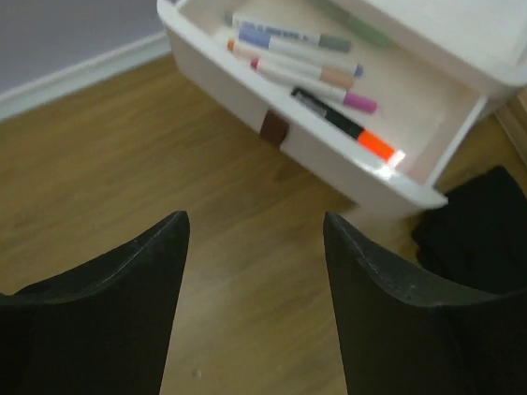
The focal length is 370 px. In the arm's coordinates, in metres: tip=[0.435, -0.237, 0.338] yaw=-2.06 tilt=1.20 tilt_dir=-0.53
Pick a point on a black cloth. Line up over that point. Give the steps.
Black cloth: pixel (488, 242)
Going straight down, the gripper lands at: (243, 273)
Offset right in the picture: about 0.284 m
Offset up in the picture: about 0.030 m
Picture right, in the arm's axes = (cos(yaw), sin(yaw)) = (cos(-2.06), sin(-2.06)) = (-0.470, -0.883)
Picture up, in the arm's axes = (-sin(yaw), cos(yaw)) = (0.883, -0.470)
Move = offset right * picture right + offset up * picture up = 0.284 * (-0.470, -0.883) + 0.030 * (0.883, -0.470) = (-0.107, -0.265) m
Goal = tip + move = (0.435, -0.237) + (-0.107, -0.265) = (0.328, -0.502) m
Distance to move = sqrt((-0.107)^2 + (-0.265)^2) = 0.286 m
Lined up to begin with (within 0.02 m)? 0.286 >= 0.02, so no
